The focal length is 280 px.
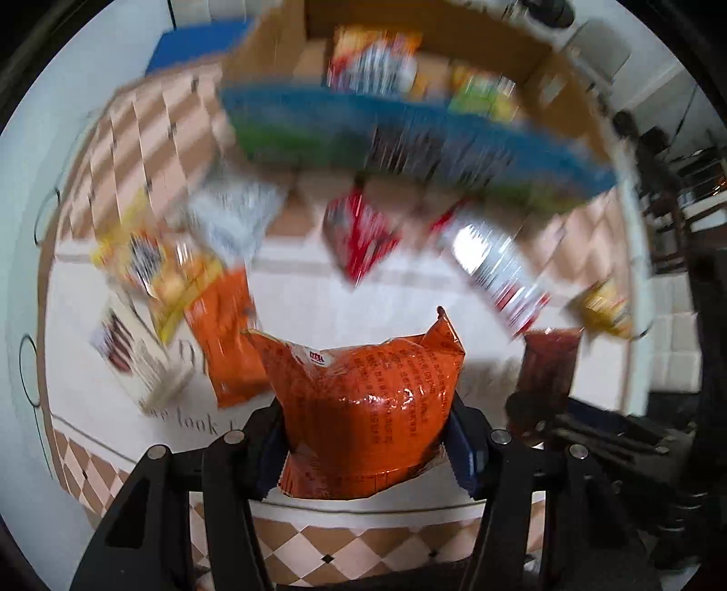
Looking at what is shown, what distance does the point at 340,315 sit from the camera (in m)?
0.227

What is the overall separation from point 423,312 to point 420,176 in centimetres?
13.1

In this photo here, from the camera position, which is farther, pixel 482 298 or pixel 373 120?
pixel 482 298

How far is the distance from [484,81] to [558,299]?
0.292 meters

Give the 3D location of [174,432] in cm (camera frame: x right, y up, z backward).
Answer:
(-18.2, -11.8, -19.9)

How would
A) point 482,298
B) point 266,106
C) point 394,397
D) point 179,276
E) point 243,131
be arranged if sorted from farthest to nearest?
point 482,298
point 179,276
point 243,131
point 266,106
point 394,397

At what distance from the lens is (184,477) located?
58 mm

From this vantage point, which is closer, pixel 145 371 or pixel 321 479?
pixel 321 479

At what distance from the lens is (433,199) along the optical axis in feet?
0.804

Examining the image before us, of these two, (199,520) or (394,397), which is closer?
(394,397)

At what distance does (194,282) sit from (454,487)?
0.310 m

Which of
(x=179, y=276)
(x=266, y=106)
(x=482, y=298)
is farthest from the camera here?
(x=482, y=298)

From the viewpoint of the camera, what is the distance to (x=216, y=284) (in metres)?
0.212

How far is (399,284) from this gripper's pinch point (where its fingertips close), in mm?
121

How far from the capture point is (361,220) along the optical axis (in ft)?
0.769

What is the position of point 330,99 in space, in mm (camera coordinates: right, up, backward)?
(-24, 140, -148)

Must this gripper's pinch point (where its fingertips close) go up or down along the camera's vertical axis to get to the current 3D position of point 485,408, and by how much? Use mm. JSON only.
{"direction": "down", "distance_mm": 60}

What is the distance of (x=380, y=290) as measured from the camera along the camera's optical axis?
232 mm

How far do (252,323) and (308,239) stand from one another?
0.085 m

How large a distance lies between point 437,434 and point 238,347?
0.174 meters

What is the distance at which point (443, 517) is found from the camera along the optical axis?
220 mm

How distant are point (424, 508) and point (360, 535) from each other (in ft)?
0.229

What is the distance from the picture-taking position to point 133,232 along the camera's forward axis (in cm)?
20.8

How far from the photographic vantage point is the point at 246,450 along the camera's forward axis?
71mm

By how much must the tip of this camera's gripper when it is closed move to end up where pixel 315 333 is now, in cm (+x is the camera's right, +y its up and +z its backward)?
(-4.0, 1.5, -9.3)

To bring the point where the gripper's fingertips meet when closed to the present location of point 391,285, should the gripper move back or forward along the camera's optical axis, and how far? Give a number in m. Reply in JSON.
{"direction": "forward", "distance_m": 0.103}

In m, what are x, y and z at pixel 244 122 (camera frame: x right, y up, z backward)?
(-0.096, 0.146, -0.169)
